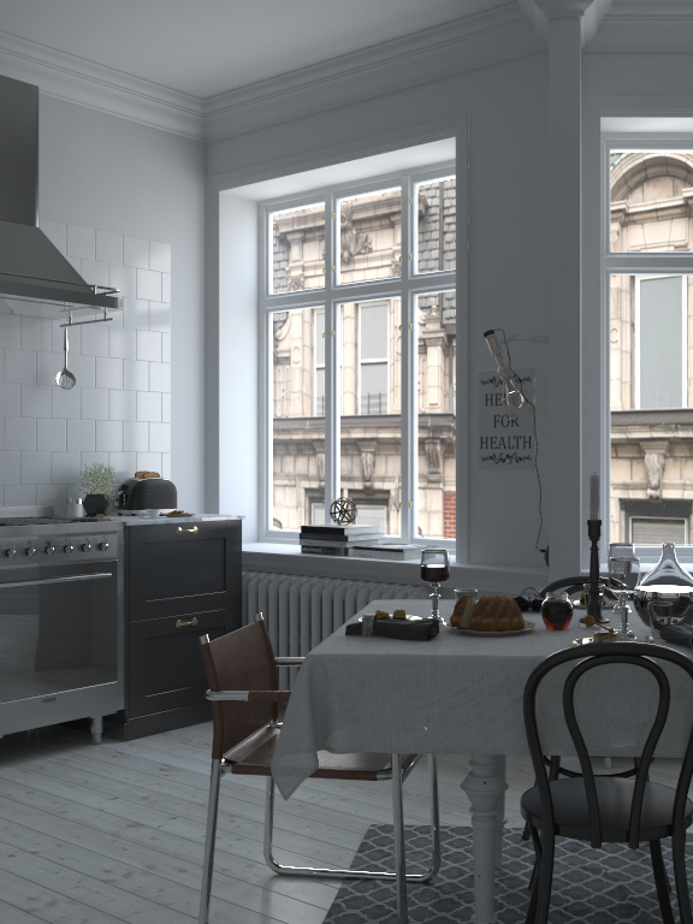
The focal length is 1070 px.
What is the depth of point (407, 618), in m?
3.091
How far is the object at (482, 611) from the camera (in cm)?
295.6
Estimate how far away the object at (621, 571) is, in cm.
334.4
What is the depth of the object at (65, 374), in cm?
535.2
